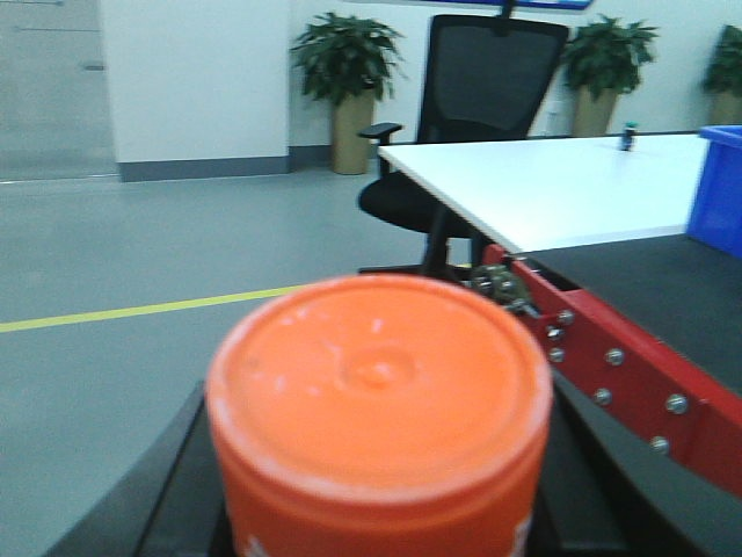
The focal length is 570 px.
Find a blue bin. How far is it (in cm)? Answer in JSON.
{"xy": [719, 190], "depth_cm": 89.2}
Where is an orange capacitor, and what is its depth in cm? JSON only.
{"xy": [378, 406], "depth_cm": 7.7}
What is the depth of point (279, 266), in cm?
272.1
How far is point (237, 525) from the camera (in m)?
0.077
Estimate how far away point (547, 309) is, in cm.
80.0
